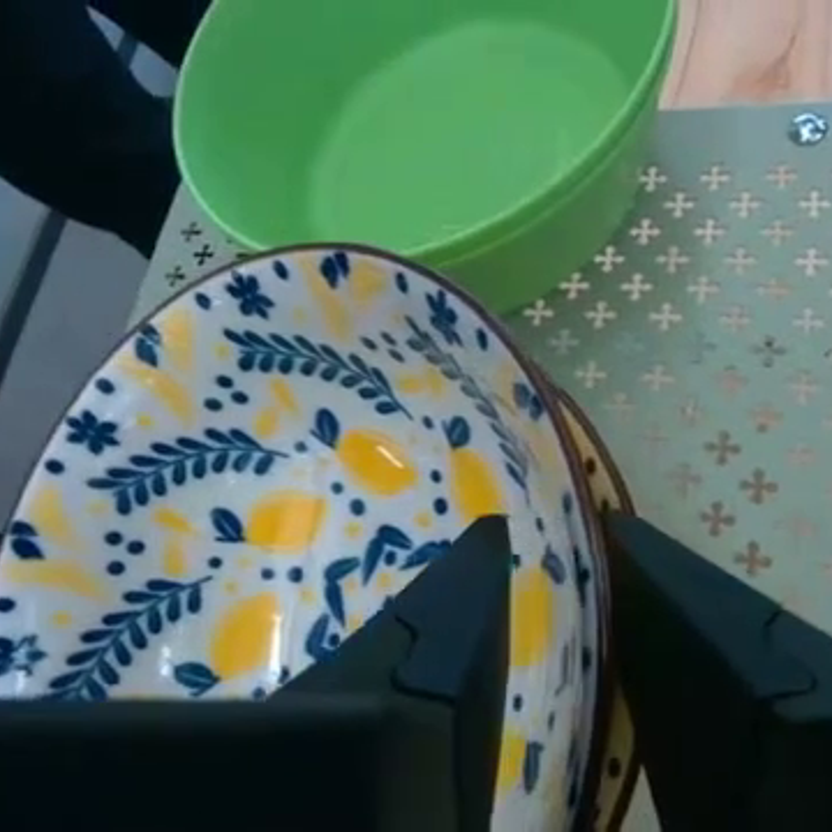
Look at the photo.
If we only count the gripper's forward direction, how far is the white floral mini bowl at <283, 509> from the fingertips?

36 mm

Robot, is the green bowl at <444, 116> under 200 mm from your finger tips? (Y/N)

Y

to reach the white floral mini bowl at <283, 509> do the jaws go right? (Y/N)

N

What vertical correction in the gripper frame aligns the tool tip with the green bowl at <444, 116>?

65 mm up

